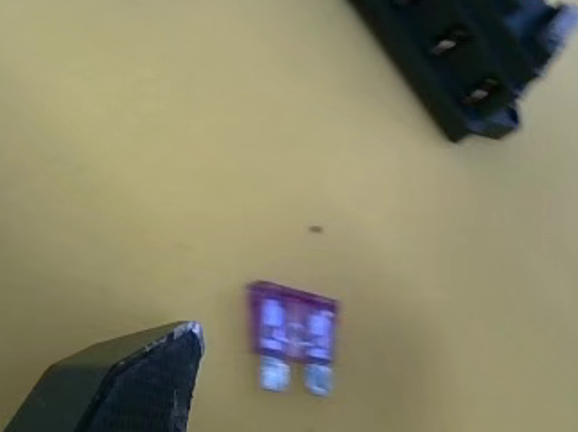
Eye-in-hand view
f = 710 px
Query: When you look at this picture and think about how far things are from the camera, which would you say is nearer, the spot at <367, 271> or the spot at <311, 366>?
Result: spot at <311, 366>
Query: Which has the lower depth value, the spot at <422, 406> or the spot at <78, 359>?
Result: spot at <78, 359>
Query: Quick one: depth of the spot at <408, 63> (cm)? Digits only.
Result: 18.8
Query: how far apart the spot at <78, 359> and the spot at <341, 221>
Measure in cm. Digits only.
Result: 7.5
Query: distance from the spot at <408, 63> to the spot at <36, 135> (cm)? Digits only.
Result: 10.8
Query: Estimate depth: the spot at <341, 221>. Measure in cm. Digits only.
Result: 14.3
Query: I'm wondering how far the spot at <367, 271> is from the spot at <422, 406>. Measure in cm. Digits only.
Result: 2.9
